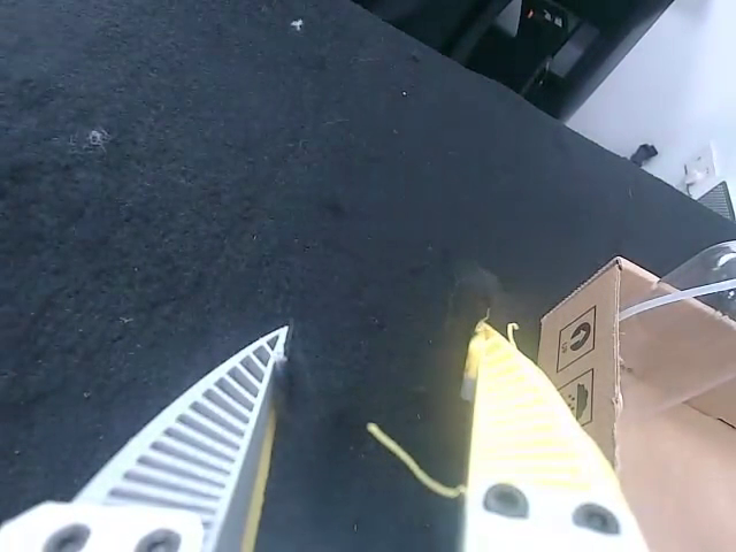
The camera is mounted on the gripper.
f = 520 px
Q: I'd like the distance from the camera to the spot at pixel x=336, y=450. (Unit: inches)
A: ~7.2 in.
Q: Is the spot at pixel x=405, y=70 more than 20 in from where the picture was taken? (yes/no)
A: No.
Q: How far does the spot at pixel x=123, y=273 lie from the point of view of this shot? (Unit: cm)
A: ~19.3 cm.
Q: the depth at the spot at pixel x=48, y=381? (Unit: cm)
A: ~16.4 cm.
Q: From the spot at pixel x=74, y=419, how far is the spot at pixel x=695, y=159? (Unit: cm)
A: ~151.1 cm.
